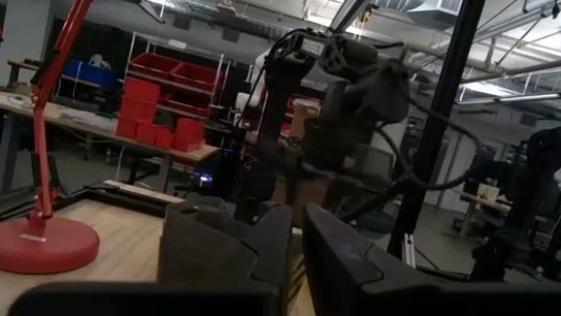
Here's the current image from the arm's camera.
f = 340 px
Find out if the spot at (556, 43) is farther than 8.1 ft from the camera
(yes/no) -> yes
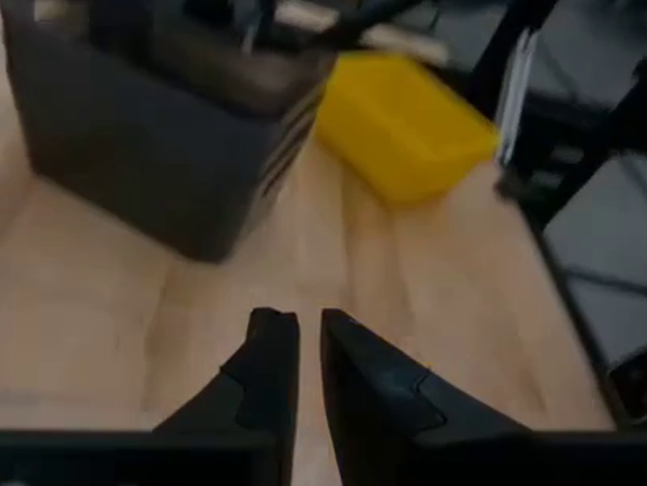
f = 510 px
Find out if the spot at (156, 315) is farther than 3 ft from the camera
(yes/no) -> no
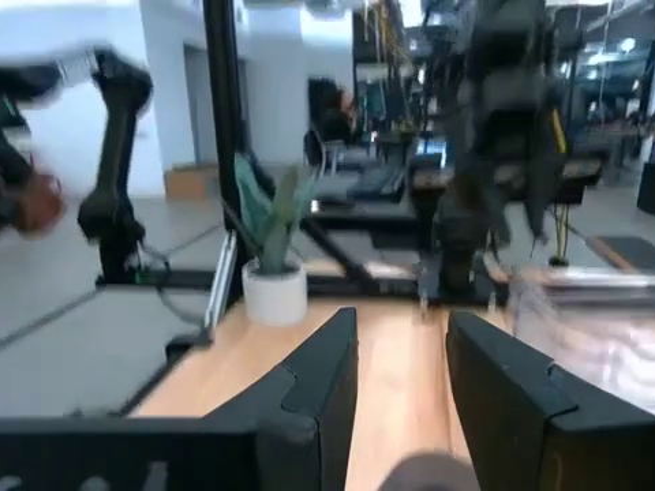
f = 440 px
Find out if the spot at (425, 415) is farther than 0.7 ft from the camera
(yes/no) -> yes
